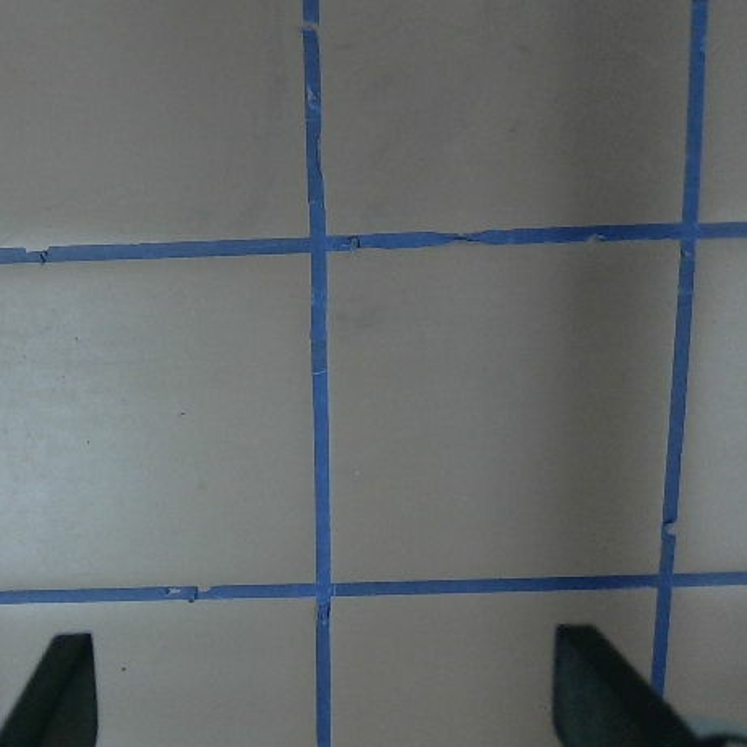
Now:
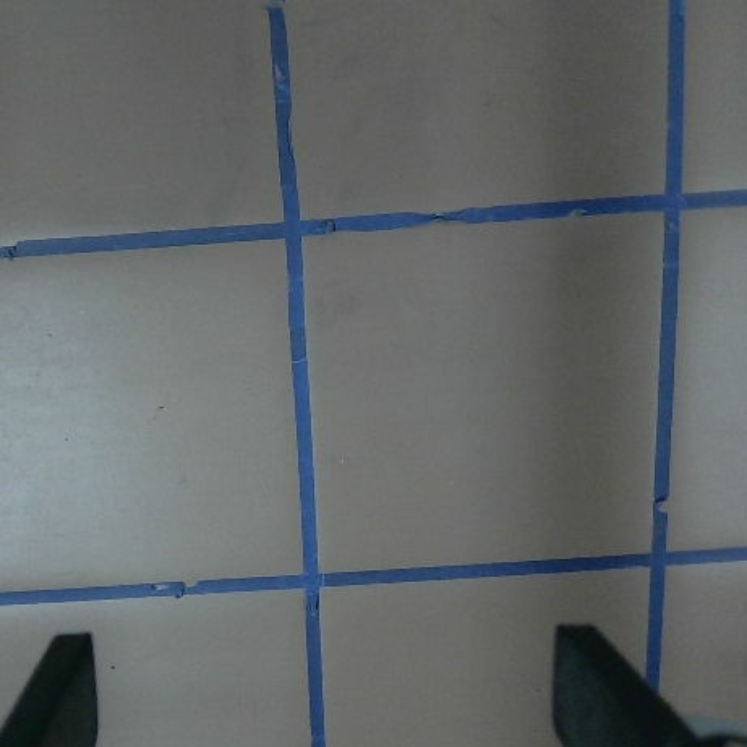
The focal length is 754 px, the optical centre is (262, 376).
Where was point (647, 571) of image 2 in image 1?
[654, 591]
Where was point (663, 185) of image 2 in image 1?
[680, 214]
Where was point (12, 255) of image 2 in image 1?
[43, 259]
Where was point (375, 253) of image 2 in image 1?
[397, 270]
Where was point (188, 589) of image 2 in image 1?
[202, 593]
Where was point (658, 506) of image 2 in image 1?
[667, 528]
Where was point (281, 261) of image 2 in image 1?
[305, 275]
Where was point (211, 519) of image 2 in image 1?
[227, 525]
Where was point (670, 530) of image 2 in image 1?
[677, 552]
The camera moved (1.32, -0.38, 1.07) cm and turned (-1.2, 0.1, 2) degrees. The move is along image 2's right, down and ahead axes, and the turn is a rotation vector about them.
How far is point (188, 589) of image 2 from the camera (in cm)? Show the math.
Match in image 1: (202, 593)
Lens distortion: small
With the camera's turn undone = (202, 593) rotated by (1.2, -0.1, -2) degrees = (208, 578)
Shift in x = 208 − 188 = 20 px
Pixels from centre = 208 − 262 = -54 px
Depth = (focal length × move right − pixels from centre × move ahead) / shift = (754 × 1.32 − (-54) × 1.07) / 20 = (995.28 − (-57.78)) / 20 = 1053.06 / 20 = 52.7 cm
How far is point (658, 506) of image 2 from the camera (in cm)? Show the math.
Match in image 1: (667, 528)
Lens distortion: small
With the camera's turn undone = (667, 528) rotated by (1.2, -0.1, -2) degrees = (669, 497)
Shift in x = 669 − 658 = 11 px
Pixels from centre = 669 − 262 = 407 px
Depth = (focal length × move right − pixels from centre × move ahead) / shift = (754 × 1.32 − 407 × 1.07) / 11 = (995.28 − 435.49) / 11 = 559.79 / 11 = 50.9 cm
